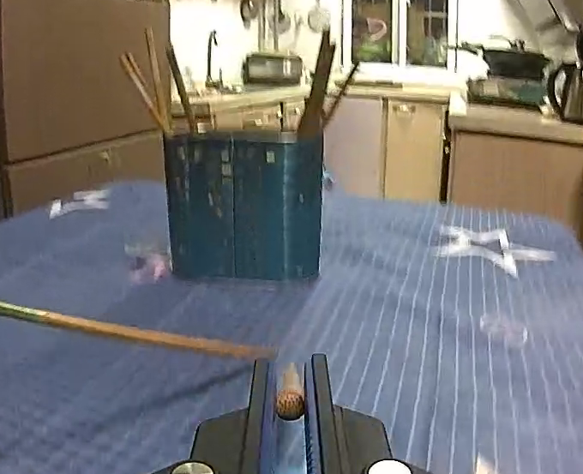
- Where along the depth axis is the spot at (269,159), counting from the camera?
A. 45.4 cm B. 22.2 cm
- A
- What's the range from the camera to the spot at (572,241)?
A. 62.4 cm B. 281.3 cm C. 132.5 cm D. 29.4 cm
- A
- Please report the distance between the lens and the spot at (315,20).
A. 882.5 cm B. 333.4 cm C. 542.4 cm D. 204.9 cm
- B
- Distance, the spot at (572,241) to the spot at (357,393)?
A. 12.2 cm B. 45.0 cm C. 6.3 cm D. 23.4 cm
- B
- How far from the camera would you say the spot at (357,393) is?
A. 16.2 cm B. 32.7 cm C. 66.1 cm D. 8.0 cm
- B
